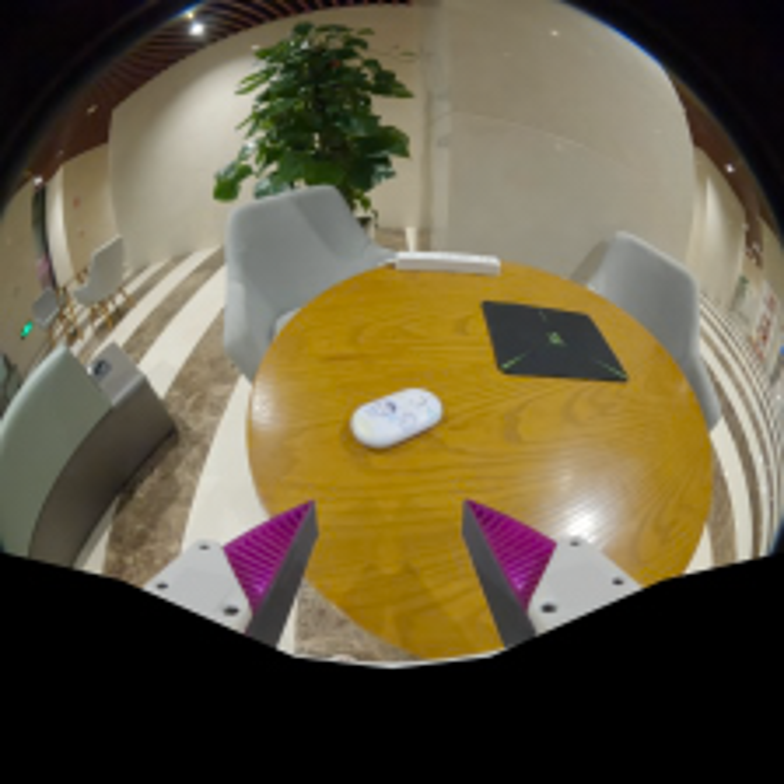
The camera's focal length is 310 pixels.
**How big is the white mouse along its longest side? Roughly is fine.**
About 102 mm

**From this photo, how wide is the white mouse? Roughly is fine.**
About 51 mm

